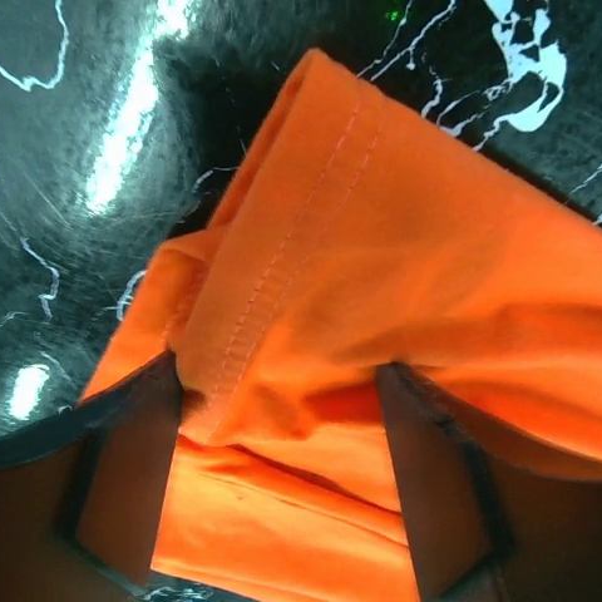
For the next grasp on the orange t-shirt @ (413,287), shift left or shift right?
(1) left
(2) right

2

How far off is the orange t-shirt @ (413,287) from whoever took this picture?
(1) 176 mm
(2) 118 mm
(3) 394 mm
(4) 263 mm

2

